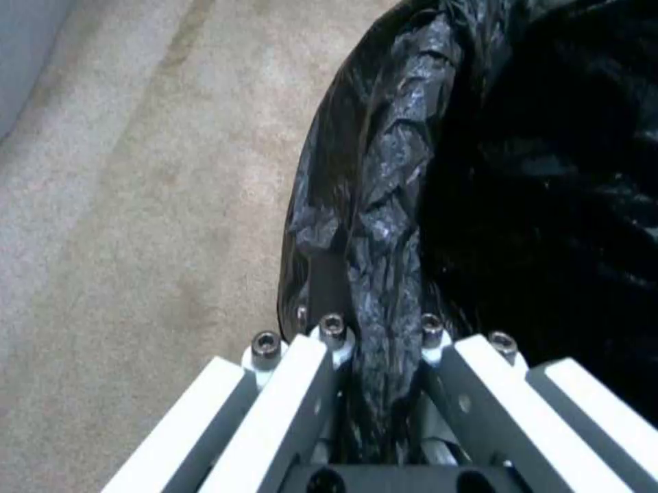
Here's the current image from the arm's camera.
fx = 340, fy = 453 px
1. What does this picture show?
It shows a robot-style gripper with its jaws around the rim of a black plastic bag, above a beige floor.
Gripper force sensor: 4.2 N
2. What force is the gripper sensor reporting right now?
4.2 N
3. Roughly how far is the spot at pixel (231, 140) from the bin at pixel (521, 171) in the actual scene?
50.6cm
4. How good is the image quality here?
The image is a bit soft and grainy, and the white gripper parts look overexposed.
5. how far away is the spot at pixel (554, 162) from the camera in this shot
19.8cm
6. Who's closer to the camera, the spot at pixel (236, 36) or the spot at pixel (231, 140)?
the spot at pixel (231, 140)
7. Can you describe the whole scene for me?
A gripper with white and dark grey fingers reaches in from the bottom of the view, with its jaws on either side of the bunched edge of a shiny black plastic bag. The bag appears to line a rounded container whose dark opening fills the right side. To the left is a beige, slightly stained carpet-like floor, with a bit of a grey surface in the top left corner.
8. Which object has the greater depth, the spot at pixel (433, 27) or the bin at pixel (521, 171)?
the bin at pixel (521, 171)
